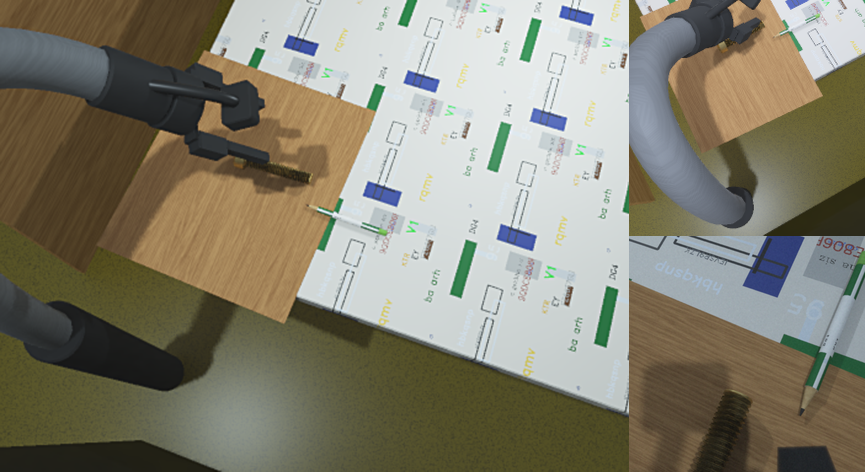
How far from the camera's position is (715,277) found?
30.6 centimetres

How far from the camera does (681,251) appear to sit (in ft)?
1.04

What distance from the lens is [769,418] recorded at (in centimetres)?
26.3

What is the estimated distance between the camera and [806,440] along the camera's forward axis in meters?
0.26

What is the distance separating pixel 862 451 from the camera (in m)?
0.25

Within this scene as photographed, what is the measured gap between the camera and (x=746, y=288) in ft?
0.99

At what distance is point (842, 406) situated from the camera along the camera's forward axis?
0.26 metres

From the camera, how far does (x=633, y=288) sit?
0.30 meters

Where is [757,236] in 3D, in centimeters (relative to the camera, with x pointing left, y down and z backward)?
(-0.8, -9.2, -31.8)

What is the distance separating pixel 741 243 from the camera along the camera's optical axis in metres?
0.32
